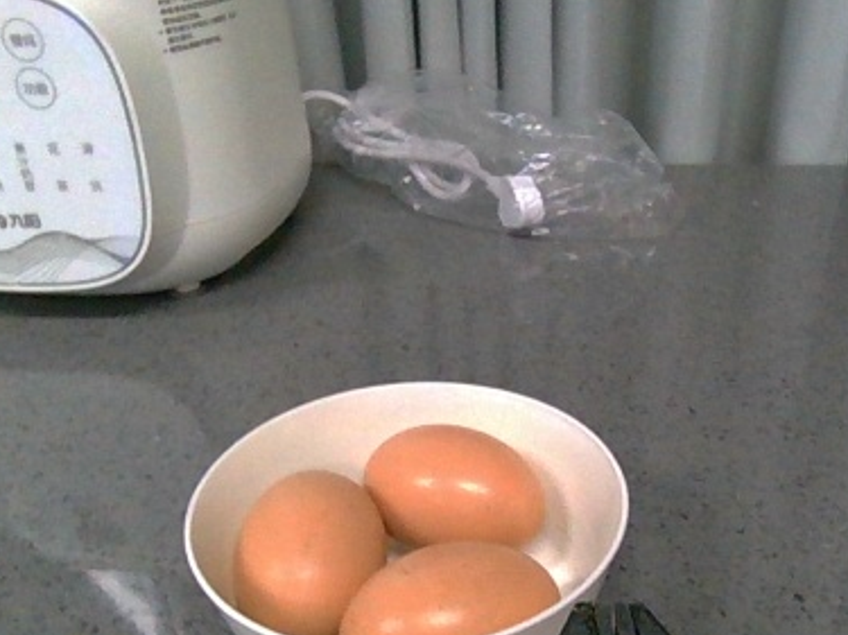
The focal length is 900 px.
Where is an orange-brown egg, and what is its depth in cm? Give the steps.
Location: (446, 482)
Edge pixels: (364, 483), (541, 487)
Apparent size = √((541 - 364)² + (487 - 483)²) = 177 px
Physical size ≈ 5.2 cm
Depth = focal length · physical size / apparent size = 900 · 5.2 / 177 = 26.4 cm
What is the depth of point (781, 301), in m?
0.46
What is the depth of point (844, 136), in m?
0.66
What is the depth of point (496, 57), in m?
0.65
